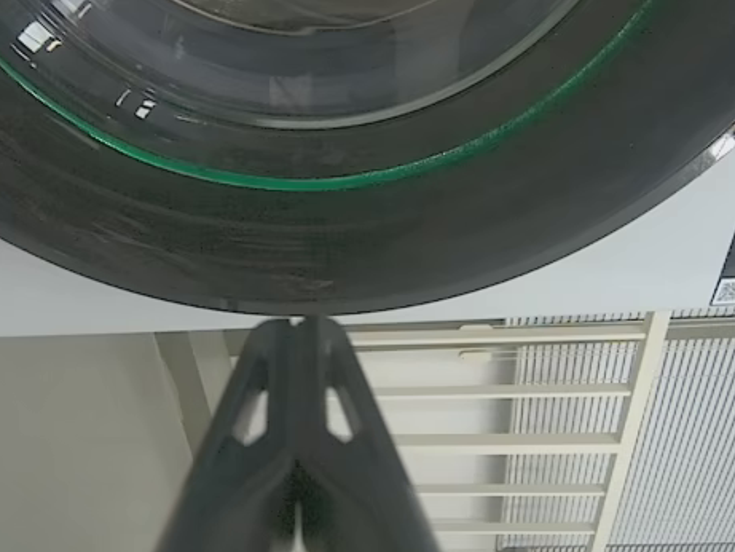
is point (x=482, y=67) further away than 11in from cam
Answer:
yes
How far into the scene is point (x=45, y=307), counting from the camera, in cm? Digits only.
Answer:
43.6
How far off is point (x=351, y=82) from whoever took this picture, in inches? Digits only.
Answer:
15.5
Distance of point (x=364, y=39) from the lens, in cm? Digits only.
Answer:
38.9
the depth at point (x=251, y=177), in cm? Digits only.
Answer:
39.8
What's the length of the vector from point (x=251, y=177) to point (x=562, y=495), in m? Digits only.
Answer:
1.715
